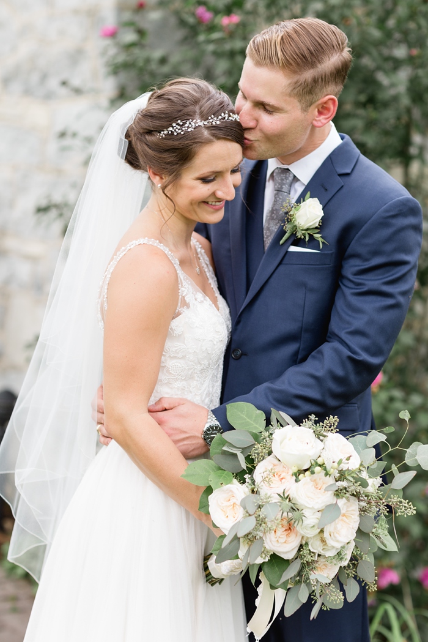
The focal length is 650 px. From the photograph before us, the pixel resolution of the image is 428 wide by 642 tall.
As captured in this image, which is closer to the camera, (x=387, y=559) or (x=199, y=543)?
(x=199, y=543)

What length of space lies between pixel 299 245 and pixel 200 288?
15.0 inches

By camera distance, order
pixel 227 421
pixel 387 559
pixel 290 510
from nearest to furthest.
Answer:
pixel 290 510
pixel 227 421
pixel 387 559

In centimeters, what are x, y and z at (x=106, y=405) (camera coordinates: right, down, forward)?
(-34, 27, 207)

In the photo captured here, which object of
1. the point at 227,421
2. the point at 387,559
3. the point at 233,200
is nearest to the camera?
the point at 227,421

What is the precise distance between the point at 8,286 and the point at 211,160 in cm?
315

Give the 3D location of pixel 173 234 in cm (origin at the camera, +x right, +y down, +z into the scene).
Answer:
(-14, -30, 225)

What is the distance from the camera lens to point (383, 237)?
2156mm

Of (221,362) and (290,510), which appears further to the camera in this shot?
(221,362)

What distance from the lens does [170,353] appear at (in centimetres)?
218

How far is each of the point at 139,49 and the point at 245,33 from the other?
0.65 m

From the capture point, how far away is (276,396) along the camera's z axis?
7.02 ft

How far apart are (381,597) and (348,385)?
2.09 metres

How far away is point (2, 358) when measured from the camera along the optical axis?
16.1 ft

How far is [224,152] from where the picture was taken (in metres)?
2.09

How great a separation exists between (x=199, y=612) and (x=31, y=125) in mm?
3430

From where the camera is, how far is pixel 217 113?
210 cm

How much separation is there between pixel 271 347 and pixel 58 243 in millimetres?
2592

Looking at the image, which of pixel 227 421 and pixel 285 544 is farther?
pixel 227 421

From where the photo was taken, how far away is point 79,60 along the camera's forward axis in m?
4.12

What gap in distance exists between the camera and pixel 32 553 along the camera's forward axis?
3.43 m

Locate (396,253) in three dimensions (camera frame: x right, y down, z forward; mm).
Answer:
(606, -225, 2160)

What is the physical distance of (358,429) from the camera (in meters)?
2.43
